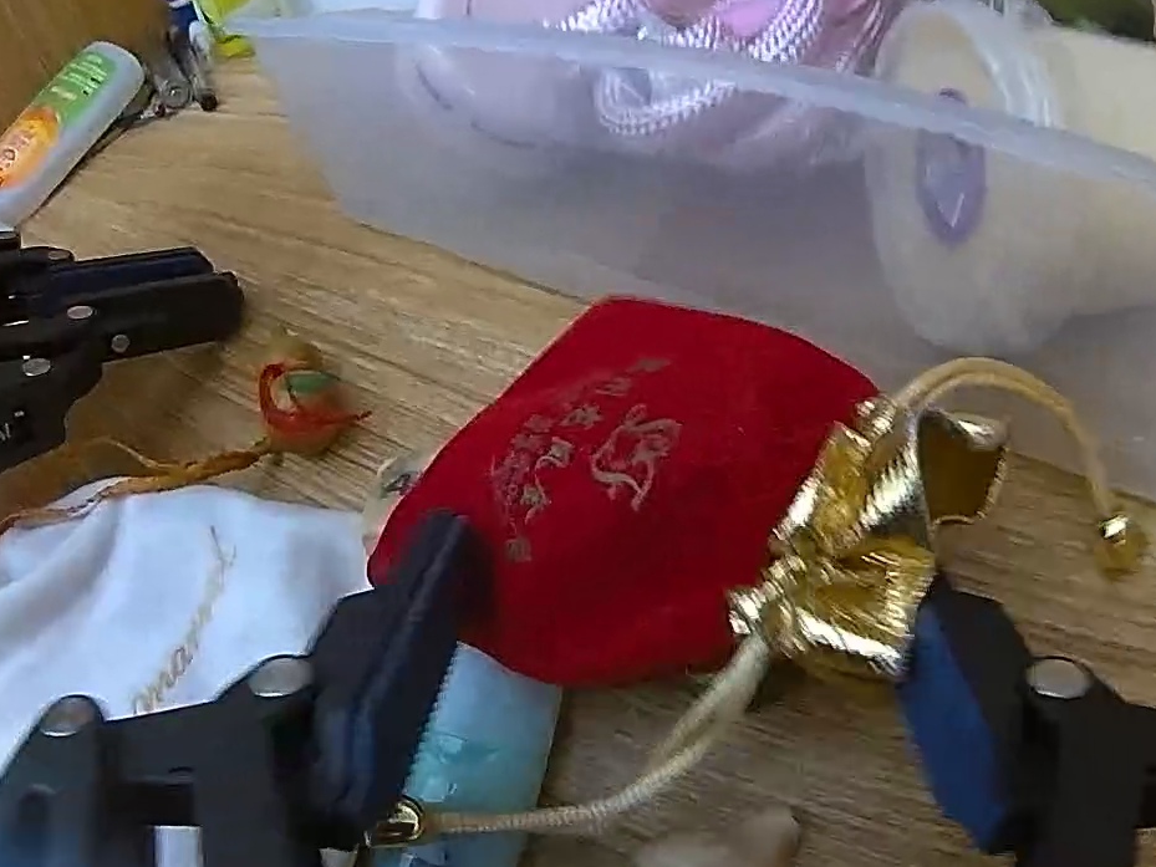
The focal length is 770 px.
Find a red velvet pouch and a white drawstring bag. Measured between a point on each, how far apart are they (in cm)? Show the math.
Red velvet pouch: pixel (637, 467), depth: about 10.2 cm
White drawstring bag: pixel (147, 601), depth: about 11.1 cm
Gap across the image: about 9.6 cm
Depth gap = 11.1 - 10.2 = 0.9 cm
Straight-line distance = sqrt(gap across the image^2 + depth gap^2) = sqrt(9.6^2 + 0.9^2) = 9.6 cm
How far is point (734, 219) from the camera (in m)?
0.131
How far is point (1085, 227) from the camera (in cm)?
9.0
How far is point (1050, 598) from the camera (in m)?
0.120
